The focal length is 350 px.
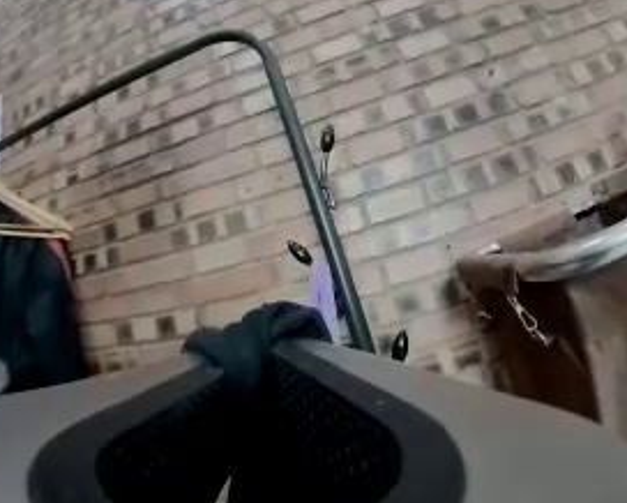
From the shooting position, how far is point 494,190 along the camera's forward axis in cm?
64.8

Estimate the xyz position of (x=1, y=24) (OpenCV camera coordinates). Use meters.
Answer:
(-1.326, -0.883, 0.910)

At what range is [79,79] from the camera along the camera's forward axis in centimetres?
81.0

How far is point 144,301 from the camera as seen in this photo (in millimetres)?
752

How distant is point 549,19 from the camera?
0.624m

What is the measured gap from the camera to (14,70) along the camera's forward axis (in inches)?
34.21

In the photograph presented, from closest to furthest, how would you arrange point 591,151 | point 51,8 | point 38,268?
point 591,151
point 38,268
point 51,8

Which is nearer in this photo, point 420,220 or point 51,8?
point 420,220

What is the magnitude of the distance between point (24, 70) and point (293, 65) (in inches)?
39.55

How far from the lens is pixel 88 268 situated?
2.552 feet

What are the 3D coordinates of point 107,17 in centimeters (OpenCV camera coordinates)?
(-64.7, -70.7, 80.7)

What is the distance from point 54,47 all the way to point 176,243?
2.824 ft

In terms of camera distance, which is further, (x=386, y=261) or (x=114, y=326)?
(x=114, y=326)

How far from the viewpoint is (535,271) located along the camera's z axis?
288 mm

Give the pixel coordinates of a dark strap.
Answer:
(250, 342)

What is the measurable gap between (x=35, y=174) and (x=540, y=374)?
4.004 feet

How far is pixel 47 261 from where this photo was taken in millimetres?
707

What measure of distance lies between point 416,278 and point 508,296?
0.311 m
